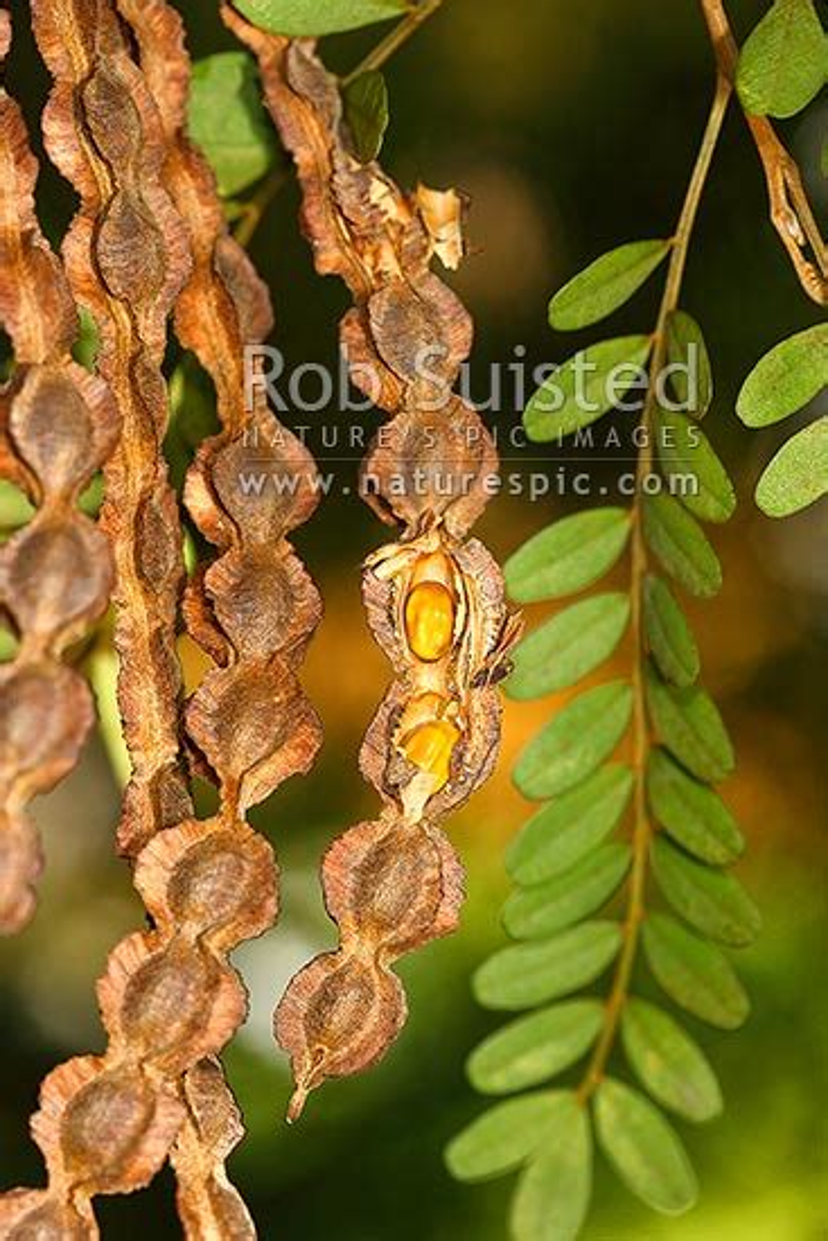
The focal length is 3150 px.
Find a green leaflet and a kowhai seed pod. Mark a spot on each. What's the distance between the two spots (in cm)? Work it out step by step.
Green leaflet: pixel (547, 966), depth ~ 32.8 cm
Kowhai seed pod: pixel (404, 576), depth ~ 25.7 cm
Difference across the image ~ 4.2 cm
Depth difference = 32.8 - 25.7 = 7.1 cm
Total distance = sqrt(difference across the image**2 + depth difference**2) = sqrt(4.2**2 + 7.1**2) = 8.2 cm
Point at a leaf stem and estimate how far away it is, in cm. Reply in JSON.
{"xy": [641, 571], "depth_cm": 31.6}
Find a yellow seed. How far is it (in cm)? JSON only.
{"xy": [429, 621], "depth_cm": 25.5}
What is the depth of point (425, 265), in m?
0.27
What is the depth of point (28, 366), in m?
0.24
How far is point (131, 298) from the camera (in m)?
0.26
